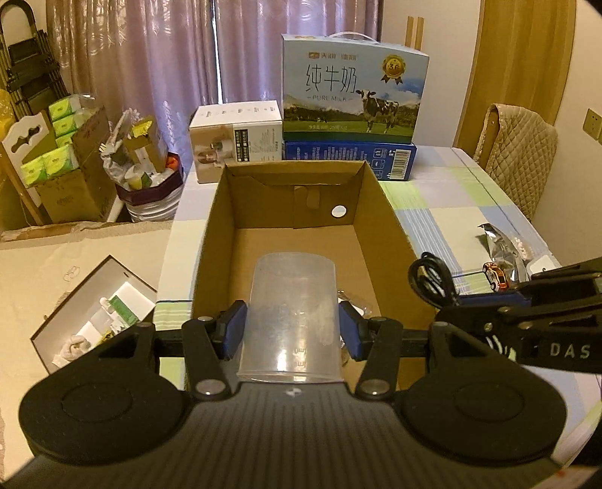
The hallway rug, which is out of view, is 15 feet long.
(1) Tell me if the foil bag @ 502,245 is beyond 90 cm from the camera.
Solution: No
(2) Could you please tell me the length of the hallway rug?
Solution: The hallway rug is 15 feet long.
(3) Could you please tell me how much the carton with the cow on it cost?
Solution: Can't tell from the photo.
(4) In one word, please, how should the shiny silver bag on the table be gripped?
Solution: Gently
(5) Figure out whether the open white box @ 94,312 or the open cardboard box @ 372,210 is nearer the camera.
Solution: The open cardboard box
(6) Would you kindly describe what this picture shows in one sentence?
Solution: A black gripper with a clear, rounded plastic piece at its centre faces an open cardboard box on a table with a pastel checked cover, with cartons behind it and curtains in the background.
